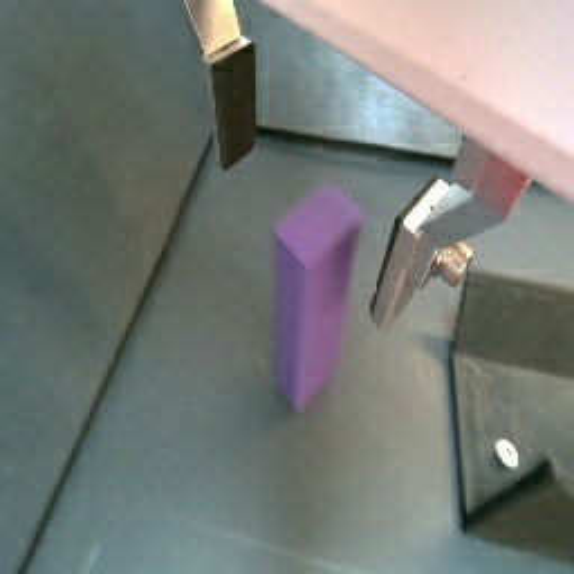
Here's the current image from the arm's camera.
- farther from viewpoint point (557, 126) vs point (50, 366): point (50, 366)
- point (140, 389) camera range (cm): 21.5
- camera depth of point (532, 429) (cm): 19.7
- range to point (335, 393) (cm): 21.4
- point (140, 389) to point (532, 429) dist (cm): 23.0
- point (131, 355) distance to camera (cm): 22.5
- depth of point (106, 202) (cm): 23.1
